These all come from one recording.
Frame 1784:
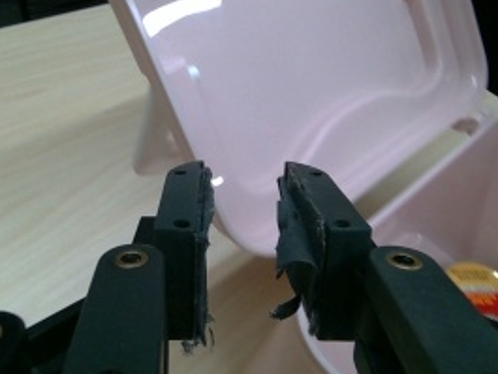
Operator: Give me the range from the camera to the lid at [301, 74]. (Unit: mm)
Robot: 211 mm
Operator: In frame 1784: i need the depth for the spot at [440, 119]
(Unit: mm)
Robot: 250 mm
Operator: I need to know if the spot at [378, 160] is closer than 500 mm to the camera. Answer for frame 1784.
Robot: yes
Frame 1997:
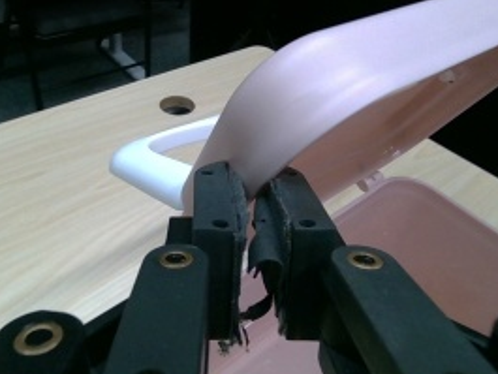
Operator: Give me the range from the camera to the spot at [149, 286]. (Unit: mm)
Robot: 65 mm
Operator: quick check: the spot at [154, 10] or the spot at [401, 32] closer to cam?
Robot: the spot at [401, 32]
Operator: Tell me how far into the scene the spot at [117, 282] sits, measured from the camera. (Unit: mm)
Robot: 352 mm
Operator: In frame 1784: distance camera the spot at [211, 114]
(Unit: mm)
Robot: 180 mm
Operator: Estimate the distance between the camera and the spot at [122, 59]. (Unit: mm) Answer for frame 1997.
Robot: 1810 mm
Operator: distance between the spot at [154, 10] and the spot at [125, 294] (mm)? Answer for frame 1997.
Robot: 2321 mm
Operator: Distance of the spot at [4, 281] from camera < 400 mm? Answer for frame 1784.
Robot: yes
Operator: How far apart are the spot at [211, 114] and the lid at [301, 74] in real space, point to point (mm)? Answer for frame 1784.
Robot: 59 mm
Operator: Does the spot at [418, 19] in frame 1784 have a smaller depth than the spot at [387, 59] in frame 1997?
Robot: no
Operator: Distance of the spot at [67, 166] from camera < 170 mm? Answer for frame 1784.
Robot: no
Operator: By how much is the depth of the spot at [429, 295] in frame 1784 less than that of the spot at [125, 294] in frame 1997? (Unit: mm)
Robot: 280 mm
